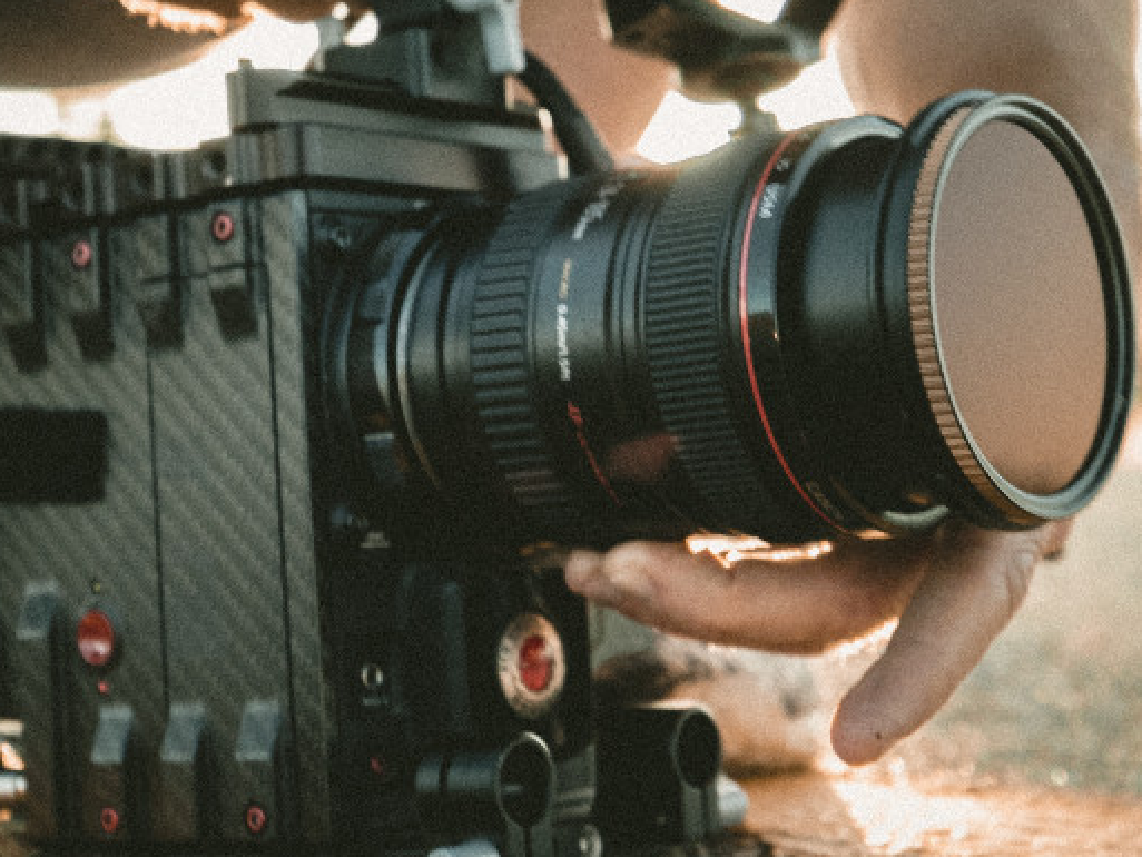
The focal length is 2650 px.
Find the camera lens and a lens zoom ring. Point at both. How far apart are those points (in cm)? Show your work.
Camera lens: at (755, 341), depth ~ 51.1 cm
Lens zoom ring: at (700, 343), depth ~ 52.0 cm
Offset across the image ~ 1.0 cm
Depth offset = 52.0 - 51.1 = 0.9 cm
Total distance = sqrt(offset across the image**2 + depth offset**2) = sqrt(1.0**2 + 0.9**2) = 1.3 cm
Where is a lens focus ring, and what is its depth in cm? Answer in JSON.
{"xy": [515, 357], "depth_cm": 54.5}
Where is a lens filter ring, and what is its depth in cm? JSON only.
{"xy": [1013, 308], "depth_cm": 52.3}
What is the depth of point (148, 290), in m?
0.578
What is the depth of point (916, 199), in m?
0.494
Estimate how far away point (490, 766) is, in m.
0.551
